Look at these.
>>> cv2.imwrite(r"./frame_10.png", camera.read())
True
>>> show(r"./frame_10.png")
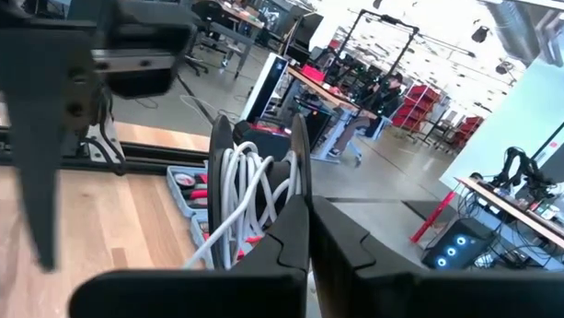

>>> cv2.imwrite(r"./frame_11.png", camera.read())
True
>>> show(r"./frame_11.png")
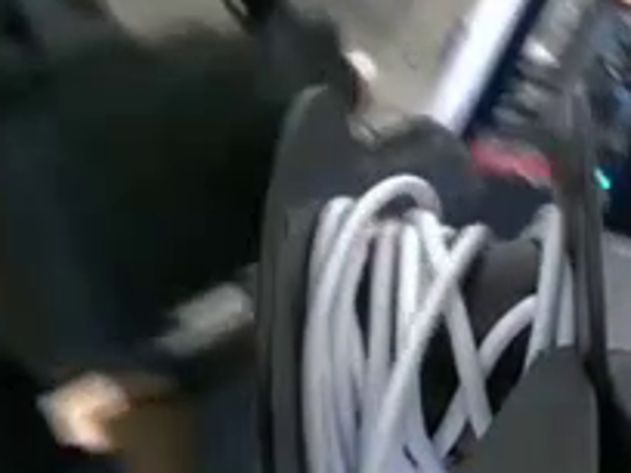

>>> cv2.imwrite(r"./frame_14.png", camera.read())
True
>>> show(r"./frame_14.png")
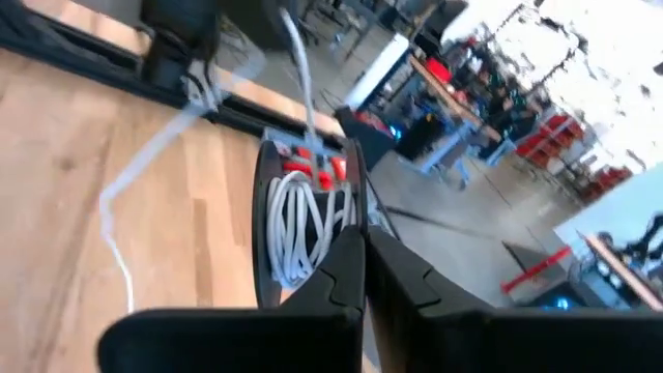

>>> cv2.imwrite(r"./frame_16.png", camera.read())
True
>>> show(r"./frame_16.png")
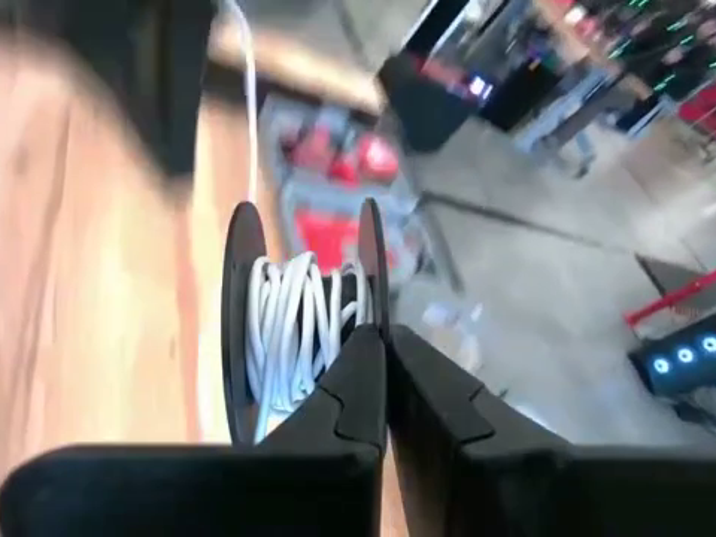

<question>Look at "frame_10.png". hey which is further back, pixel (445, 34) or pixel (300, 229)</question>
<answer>Pixel (445, 34).</answer>
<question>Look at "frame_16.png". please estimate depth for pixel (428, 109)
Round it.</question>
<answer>8 feet from the camera.</answer>
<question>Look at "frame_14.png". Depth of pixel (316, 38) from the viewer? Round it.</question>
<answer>Around 16 feet.</answer>
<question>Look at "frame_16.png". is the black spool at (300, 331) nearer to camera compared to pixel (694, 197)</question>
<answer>Yes</answer>
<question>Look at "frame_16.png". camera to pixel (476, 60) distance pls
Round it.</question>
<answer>Close to 11 feet.</answer>
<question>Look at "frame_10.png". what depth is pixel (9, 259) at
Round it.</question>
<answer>Roughly 1 foot.</answer>
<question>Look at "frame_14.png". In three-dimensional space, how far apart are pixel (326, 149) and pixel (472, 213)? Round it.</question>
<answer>I get 11 feet.</answer>
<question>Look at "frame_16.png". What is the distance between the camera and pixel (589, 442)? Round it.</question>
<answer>Looks like 7 feet.</answer>
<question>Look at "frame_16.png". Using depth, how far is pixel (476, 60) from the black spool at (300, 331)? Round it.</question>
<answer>Around 12 feet, point to point.</answer>
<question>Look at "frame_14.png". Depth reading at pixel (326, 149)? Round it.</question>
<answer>Around 2 feet.</answer>
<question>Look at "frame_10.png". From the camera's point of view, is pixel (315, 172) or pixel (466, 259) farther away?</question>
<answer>The more distant is pixel (315, 172).</answer>
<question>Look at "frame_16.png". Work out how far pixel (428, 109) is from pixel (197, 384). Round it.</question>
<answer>Best guess: 8 feet.</answer>
